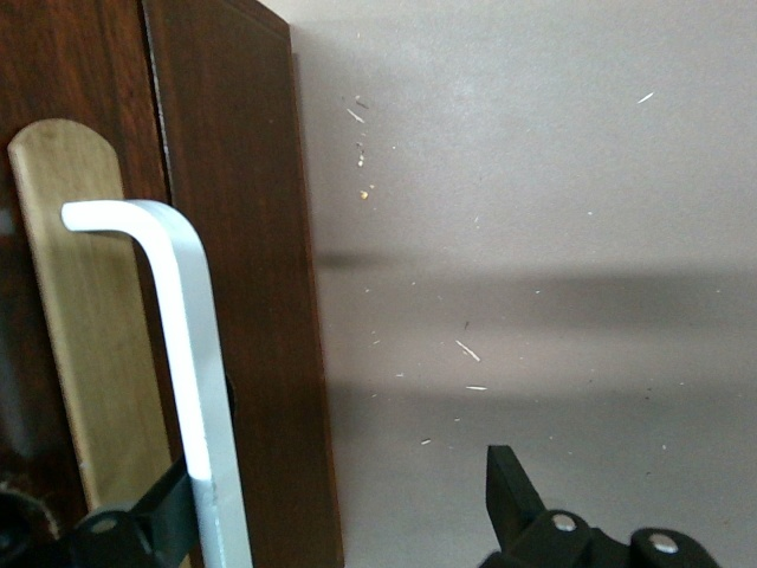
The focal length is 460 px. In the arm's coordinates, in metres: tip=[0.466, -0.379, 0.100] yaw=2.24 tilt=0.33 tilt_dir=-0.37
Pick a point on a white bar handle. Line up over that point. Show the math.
White bar handle: at (169, 239)
Where the gripper would land: (417, 350)
Error right in the picture ≈ -0.032 m
Error up in the picture ≈ 0.085 m
Picture right, in the arm's axes = (cos(yaw), sin(yaw)) = (cos(2.24), sin(2.24)) = (-0.620, 0.784)
Picture up, in the arm's axes = (-sin(yaw), cos(yaw)) = (-0.784, -0.620)
Move = error right × picture right + error up × picture up = -0.032 × (-0.620, 0.784) + 0.085 × (-0.784, -0.620) = (-0.047, -0.078) m
Target = tip + move = (0.466, -0.379) + (-0.047, -0.078) = (0.419, -0.457) m
Length of the move = √((-0.047)² + (-0.078)²) = 0.091 m
Lined up before the move (within 0.02 m)? 0.091 ≥ 0.02, so no
